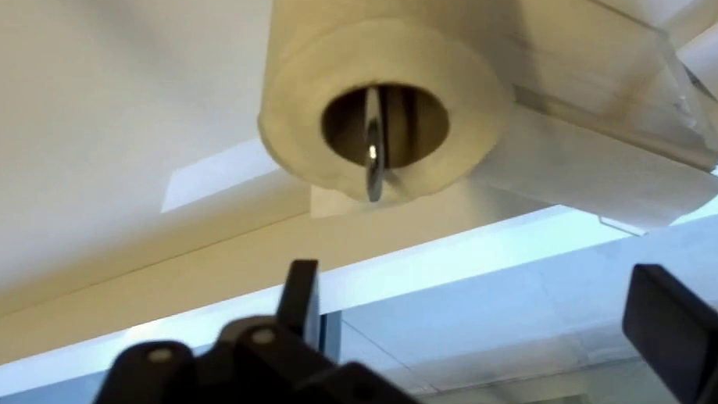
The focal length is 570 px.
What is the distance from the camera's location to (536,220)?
0.625 metres

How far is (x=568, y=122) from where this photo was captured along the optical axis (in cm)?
39.4

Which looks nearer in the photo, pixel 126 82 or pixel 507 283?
pixel 126 82

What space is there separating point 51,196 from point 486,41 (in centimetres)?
72.8

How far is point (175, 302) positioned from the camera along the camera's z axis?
815 mm

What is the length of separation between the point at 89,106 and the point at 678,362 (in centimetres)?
64.1

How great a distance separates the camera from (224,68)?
0.593 m

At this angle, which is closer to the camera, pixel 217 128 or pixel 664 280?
pixel 664 280

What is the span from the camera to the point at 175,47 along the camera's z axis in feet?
1.878

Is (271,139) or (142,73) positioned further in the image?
(142,73)

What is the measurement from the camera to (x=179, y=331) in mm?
843

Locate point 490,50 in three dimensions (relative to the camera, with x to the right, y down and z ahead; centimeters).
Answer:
(4.2, -4.9, 18.6)

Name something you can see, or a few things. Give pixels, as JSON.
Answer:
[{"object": "clear holder", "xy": [609, 55]}]

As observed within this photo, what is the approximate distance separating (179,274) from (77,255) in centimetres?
16.9

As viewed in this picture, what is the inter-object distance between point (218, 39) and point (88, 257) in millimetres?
483

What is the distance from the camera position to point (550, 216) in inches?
24.36

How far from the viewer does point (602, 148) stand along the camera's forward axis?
1.357ft

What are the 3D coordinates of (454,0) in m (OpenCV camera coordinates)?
(0.030, -0.064, 0.185)
